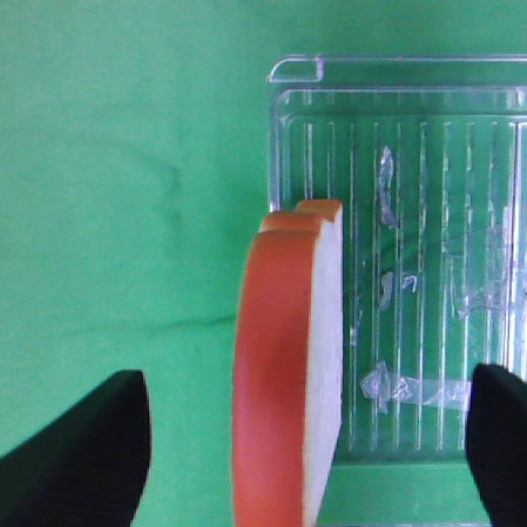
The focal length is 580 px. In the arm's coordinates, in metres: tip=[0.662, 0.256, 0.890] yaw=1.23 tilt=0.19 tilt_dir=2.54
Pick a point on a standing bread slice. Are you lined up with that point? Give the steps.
Standing bread slice: pixel (272, 387)
Spot straight below the gripper: (299, 365)
Gap right in the picture: about -0.006 m
Gap up in the picture: about -0.006 m
Picture right, in the arm's axes = (cos(yaw), sin(yaw)) = (cos(1.23), sin(1.23)) = (0.334, 0.942)
Picture up, in the arm's axes = (-sin(yaw), cos(yaw)) = (-0.942, 0.334)
Move = gap right * picture right + gap up * picture up = -0.006 * (0.334, 0.942) + (-0.006) * (-0.942, 0.334) = (0.004, -0.008) m
Goal = tip + move = (0.662, 0.256) + (0.004, -0.008) = (0.666, 0.248) m
Length of the move = sqrt(0.004^2 + (-0.008)^2) = 0.009 m
Lined up (within 0.02 m)? 0.009 < 0.02, so yes
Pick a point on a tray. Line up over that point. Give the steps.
Tray: pixel (461, 175)
Spot straight below the gripper: (299, 365)
Gap right in the picture: about 0.086 m
Gap up in the picture: about 0.043 m
Picture right, in the arm's axes = (cos(yaw), sin(yaw)) = (cos(1.23), sin(1.23)) = (0.334, 0.942)
Picture up, in the arm's axes = (-sin(yaw), cos(yaw)) = (-0.942, 0.334)
Move = gap right * picture right + gap up * picture up = 0.086 * (0.334, 0.942) + 0.043 * (-0.942, 0.334) = (-0.012, 0.095) m
Goal = tip + move = (0.662, 0.256) + (-0.012, 0.095) = (0.650, 0.351) m
Length of the move = sqrt((-0.012)^2 + 0.095^2) = 0.096 m
Lined up to begin with (within 0.02 m)? 0.096 >= 0.02, so no
